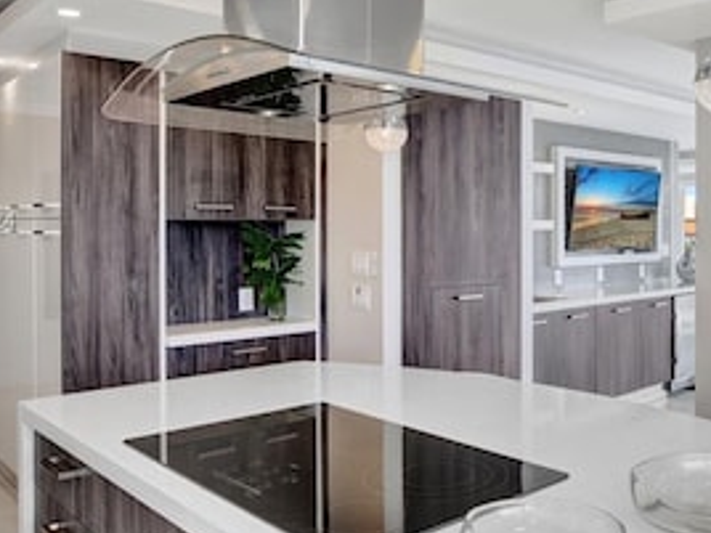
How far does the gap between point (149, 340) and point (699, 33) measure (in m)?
2.89

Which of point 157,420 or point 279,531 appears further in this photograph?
point 157,420

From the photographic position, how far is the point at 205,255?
4.71m

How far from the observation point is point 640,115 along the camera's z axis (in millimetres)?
5862

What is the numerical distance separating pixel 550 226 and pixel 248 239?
2377 millimetres

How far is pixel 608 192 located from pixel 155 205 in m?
3.69

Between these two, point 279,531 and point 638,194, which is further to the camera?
point 638,194

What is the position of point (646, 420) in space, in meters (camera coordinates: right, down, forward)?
(0.77, 0.41, 2.06)

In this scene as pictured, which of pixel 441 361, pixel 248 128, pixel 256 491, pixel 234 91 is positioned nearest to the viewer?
pixel 256 491

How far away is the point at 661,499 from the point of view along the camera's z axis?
1357 mm

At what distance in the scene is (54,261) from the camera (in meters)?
4.01

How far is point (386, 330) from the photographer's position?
4.62 meters

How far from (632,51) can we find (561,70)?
1.88 feet

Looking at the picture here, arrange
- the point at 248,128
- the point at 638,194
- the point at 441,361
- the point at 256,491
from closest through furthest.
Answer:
the point at 256,491 → the point at 248,128 → the point at 441,361 → the point at 638,194

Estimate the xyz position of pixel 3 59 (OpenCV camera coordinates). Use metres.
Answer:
(-1.67, -1.03, 4.37)

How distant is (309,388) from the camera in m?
2.67

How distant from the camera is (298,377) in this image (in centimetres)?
285

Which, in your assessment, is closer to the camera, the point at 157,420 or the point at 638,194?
the point at 157,420

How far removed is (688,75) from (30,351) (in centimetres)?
425

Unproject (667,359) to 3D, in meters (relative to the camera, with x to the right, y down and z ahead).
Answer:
(2.56, 0.77, 6.31)

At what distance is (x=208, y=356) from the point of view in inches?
170

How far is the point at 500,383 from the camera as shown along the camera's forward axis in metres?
2.65

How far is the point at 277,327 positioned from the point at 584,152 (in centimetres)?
296
